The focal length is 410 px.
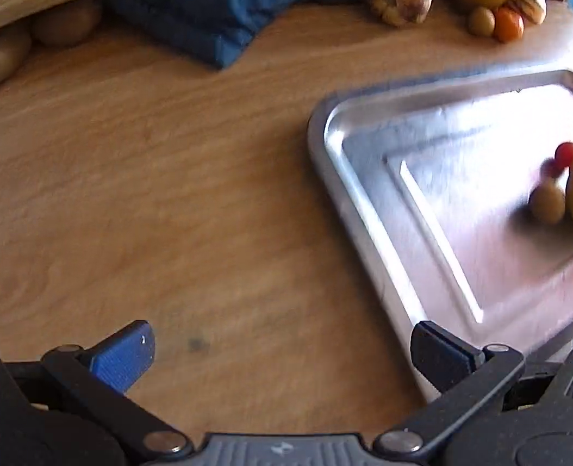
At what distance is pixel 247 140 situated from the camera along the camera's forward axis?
0.749 feet

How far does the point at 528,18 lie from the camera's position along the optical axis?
28.8cm

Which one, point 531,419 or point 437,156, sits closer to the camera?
point 531,419

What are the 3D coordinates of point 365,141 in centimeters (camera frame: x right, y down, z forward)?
(4.7, -5.5, 23.4)

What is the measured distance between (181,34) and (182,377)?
212mm

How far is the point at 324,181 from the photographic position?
0.21 metres

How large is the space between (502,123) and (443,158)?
0.229ft

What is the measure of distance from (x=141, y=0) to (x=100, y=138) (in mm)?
103

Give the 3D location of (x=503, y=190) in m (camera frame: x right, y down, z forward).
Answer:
(0.140, -0.027, 0.233)

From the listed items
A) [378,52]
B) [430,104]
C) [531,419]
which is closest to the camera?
[531,419]

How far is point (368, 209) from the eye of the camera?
8.10 inches

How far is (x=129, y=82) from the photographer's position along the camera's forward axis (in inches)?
9.37

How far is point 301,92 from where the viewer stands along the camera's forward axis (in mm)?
248

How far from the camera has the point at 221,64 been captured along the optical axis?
245mm

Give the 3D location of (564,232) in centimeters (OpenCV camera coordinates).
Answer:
(18.7, 0.0, 22.6)

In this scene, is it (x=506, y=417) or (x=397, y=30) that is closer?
(x=506, y=417)

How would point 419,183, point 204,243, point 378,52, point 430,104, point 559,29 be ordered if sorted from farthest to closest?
1. point 559,29
2. point 378,52
3. point 430,104
4. point 419,183
5. point 204,243

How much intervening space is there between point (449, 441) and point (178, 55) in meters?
0.27

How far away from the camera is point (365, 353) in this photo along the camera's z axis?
186 millimetres

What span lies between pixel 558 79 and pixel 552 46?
6.5cm

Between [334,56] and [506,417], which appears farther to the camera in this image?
[334,56]

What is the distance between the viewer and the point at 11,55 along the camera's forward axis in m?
0.22

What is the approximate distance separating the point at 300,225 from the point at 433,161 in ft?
0.31
